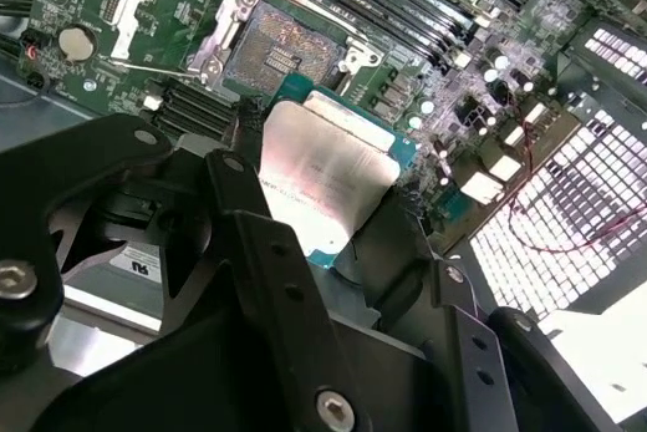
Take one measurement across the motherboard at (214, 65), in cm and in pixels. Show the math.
Actual span ≈ 32.9 cm
Opposite edges: (20, 65), (555, 65)
Span in pixels = 555 - 20 = 535 px
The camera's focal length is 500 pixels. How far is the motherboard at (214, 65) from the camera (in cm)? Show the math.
Distance = focal length * actual span / span in pixels = 500 * 32.9 / 535 = 30.7 cm
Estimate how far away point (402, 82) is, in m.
0.300
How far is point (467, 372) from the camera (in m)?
0.082
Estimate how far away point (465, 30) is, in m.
0.282
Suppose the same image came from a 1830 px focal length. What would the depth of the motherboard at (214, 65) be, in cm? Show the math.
Distance = focal length * actual span / span in pixels = 1830 * 32.9 / 535 = 112.5 cm
